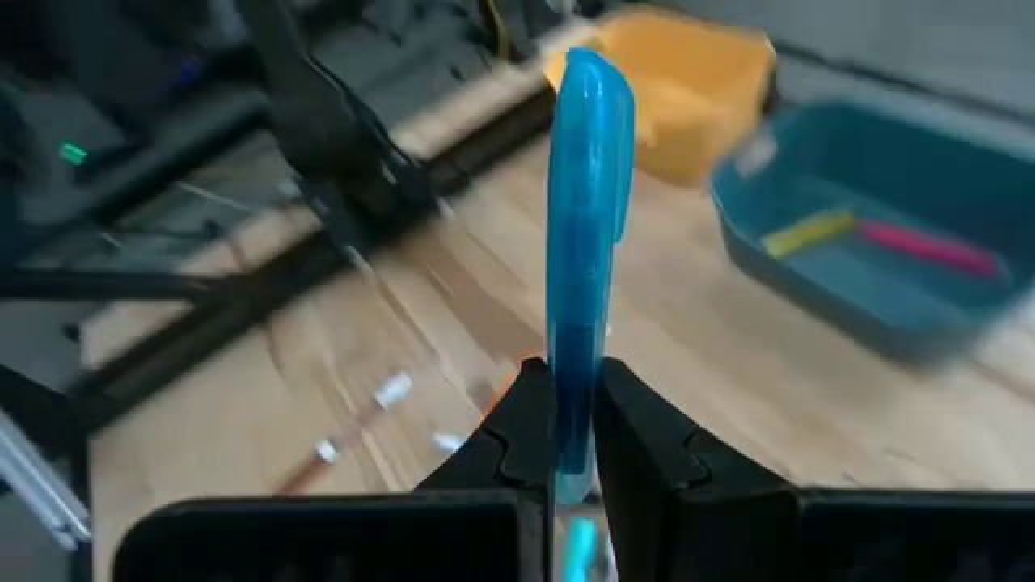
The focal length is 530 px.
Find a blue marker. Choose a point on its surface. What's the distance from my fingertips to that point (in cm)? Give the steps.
Where the fingertips would meet: at (577, 382), depth ≈ 10.9 cm
Blue marker: at (591, 146), depth ≈ 9.0 cm
Ahead = object depth − fingertip depth = 9.0 − 10.9 = -1.9 cm
Right of the fingertips ≈ 0.1 cm
Down from the fingertips ≈ -4.4 cm
Distance = √(ahead² + right² + down²) = √((-1.9)² + 0.1² + (-4.4)²) = 4.8 cm
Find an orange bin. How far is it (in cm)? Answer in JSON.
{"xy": [696, 65], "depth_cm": 55.6}
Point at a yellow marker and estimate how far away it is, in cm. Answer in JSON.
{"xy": [832, 223], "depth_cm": 42.5}
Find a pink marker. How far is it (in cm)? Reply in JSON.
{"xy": [958, 256], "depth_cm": 37.6}
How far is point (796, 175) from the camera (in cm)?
45.0
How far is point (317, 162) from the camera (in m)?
0.484
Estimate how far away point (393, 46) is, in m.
3.131
